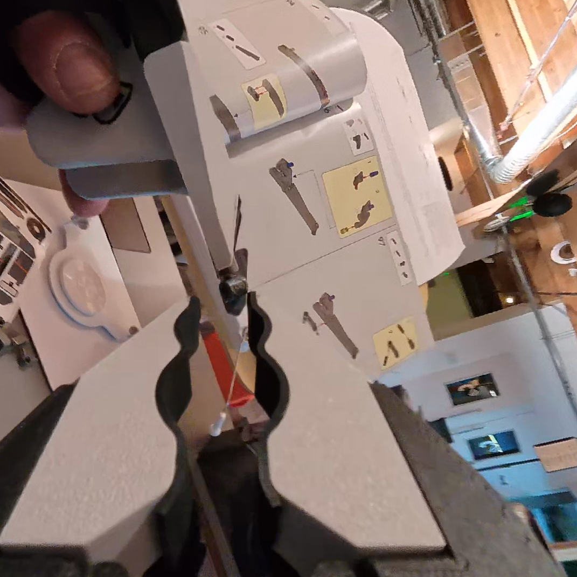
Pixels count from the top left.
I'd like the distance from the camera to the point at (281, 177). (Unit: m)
0.39m

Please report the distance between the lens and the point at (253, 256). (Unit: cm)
37cm

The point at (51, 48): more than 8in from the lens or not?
No

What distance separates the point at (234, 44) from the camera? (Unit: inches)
15in

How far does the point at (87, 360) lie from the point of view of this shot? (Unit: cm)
40cm

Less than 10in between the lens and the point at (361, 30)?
No

